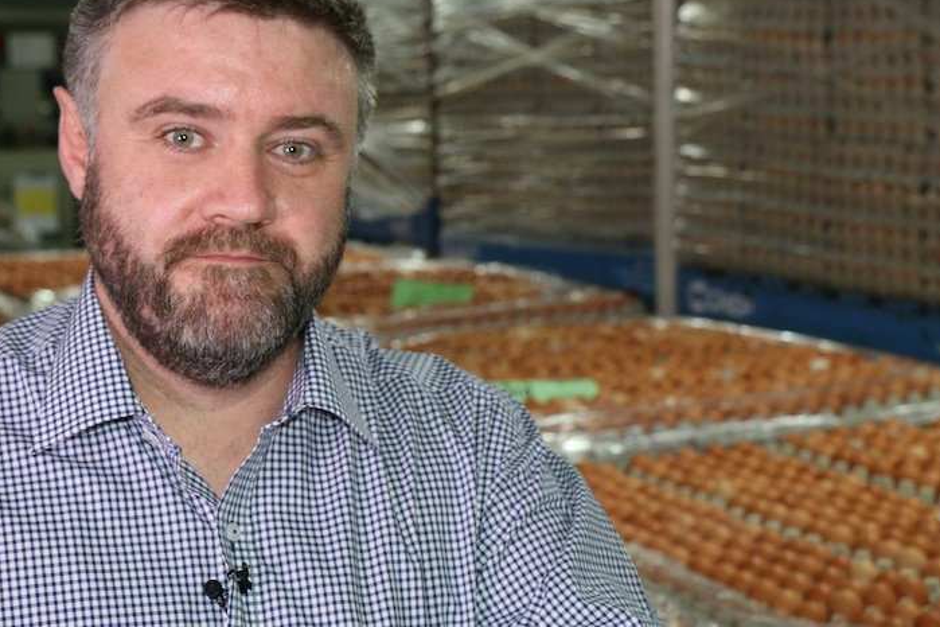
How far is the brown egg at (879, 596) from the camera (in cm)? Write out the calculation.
Edge pixels: (867, 588), (896, 602)
Physical size ≈ 5.5 cm
Apparent size = √((896 - 867)² + (602 - 588)²) = 32 px
Focal length ≈ 1410 px
Depth = focal length · physical size / apparent size = 1410 · 5.5 / 32 = 242.3 cm
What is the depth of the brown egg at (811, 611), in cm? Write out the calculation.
Edge pixels: (798, 606), (827, 615)
Physical size ≈ 5.0 cm
Apparent size = √((827 - 798)² + (615 - 606)²) = 30 px
Depth = focal length · physical size / apparent size = 1410 · 5.0 / 30 = 235.0 cm
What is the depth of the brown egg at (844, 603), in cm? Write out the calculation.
Edge pixels: (828, 605), (864, 605)
Physical size ≈ 6.1 cm
Apparent size = 864 - 828 = 36 px
Depth = focal length · physical size / apparent size = 1410 · 6.1 / 36 = 238.9 cm
